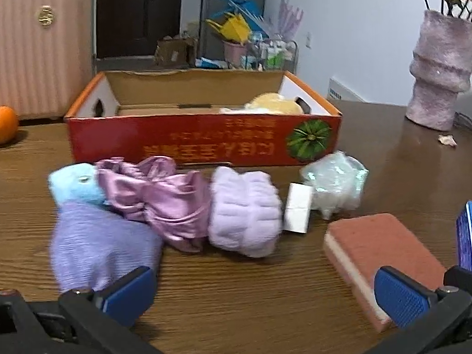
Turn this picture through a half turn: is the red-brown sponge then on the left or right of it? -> left
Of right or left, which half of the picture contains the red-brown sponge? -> right
